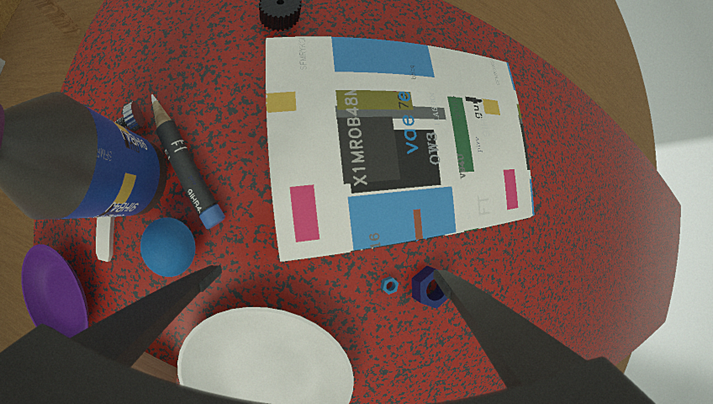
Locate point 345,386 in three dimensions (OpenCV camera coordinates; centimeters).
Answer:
(-0.9, 15.3, 19.3)

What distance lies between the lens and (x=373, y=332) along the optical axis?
0.224 meters

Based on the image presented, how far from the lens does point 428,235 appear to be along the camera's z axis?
0.657 ft

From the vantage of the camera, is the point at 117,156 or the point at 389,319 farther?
the point at 389,319

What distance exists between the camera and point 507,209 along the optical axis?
8.77 inches

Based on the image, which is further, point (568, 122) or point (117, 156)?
point (568, 122)

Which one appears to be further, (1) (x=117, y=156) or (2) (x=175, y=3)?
(2) (x=175, y=3)

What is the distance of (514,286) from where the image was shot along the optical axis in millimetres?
270

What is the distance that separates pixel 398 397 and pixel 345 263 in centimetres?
15.9

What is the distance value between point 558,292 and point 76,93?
0.616m

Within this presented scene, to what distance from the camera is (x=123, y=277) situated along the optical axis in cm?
16.8

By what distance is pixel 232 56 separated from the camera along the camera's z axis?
0.648ft

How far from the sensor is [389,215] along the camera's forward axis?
19.2 cm

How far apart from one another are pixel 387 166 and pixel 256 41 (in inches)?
6.30

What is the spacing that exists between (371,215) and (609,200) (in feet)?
1.533

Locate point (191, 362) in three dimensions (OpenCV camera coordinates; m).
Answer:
(-0.132, 0.128, 0.166)

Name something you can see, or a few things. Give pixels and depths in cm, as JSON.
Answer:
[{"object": "bottle", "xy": [76, 162], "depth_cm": 7.5}, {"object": "marker", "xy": [186, 168], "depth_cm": 17.3}, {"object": "bowl", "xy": [266, 358], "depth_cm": 19.5}, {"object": "ball", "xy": [167, 247], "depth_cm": 14.7}, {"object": "book", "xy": [389, 144], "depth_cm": 19.4}, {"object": "plug", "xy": [104, 238], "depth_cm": 15.9}]

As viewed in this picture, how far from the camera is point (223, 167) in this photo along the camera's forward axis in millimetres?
196
